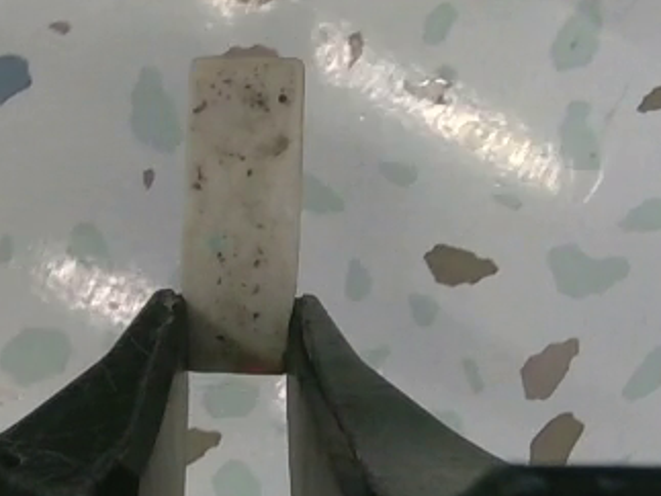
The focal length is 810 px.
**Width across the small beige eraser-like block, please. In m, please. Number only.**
0.020

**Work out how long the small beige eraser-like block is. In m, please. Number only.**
0.055

